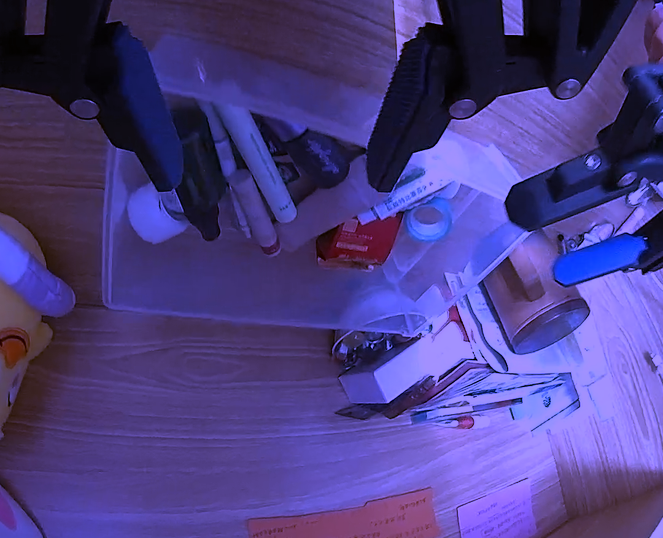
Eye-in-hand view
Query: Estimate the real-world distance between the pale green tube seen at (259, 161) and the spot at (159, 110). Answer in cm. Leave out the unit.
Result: 13.3
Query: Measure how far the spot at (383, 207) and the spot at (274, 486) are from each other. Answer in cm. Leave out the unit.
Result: 25.9
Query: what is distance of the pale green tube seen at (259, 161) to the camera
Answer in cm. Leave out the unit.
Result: 21.5
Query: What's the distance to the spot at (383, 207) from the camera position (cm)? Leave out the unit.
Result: 25.4
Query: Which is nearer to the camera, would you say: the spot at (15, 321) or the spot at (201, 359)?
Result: spot at (15, 321)
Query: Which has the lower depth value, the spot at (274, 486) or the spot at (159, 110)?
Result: spot at (159, 110)
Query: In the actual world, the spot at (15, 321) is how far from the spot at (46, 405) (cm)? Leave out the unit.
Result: 12.1
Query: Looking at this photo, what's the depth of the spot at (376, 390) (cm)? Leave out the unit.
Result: 34.5
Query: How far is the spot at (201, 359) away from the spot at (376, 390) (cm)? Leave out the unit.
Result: 17.2
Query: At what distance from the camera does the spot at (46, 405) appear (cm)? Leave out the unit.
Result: 24.9
